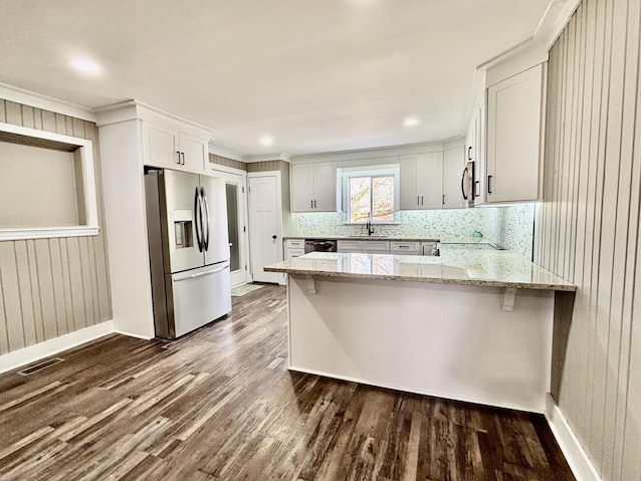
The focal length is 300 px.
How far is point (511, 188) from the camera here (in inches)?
85.1

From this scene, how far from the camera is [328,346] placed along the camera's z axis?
246 cm

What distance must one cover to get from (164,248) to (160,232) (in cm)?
17

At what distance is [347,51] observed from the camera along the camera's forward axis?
2.12 m

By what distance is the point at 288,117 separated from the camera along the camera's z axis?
11.5ft

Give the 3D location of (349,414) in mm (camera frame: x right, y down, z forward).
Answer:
(187, 1141, 1985)

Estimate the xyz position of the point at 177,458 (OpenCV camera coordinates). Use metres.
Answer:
(-0.78, 1.18, 1.64)

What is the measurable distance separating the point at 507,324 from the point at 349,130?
3.01m

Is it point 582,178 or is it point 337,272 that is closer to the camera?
point 582,178

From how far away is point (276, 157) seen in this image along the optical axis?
5.57 meters

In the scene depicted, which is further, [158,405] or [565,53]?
[158,405]

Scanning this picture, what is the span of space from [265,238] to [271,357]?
10.7ft

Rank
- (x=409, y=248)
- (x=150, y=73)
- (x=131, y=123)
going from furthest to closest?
(x=409, y=248), (x=131, y=123), (x=150, y=73)

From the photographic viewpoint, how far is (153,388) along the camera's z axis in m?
2.34

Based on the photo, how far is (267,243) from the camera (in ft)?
19.0

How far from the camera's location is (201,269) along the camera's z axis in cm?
354

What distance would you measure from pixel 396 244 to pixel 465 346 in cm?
277

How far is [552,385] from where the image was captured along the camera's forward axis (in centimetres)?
188

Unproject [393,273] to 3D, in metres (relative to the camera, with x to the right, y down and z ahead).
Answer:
(0.48, 0.22, 1.99)

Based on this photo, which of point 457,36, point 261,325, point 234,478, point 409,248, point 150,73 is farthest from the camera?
point 409,248

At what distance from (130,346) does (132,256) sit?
3.07ft

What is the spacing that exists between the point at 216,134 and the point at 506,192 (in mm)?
3503
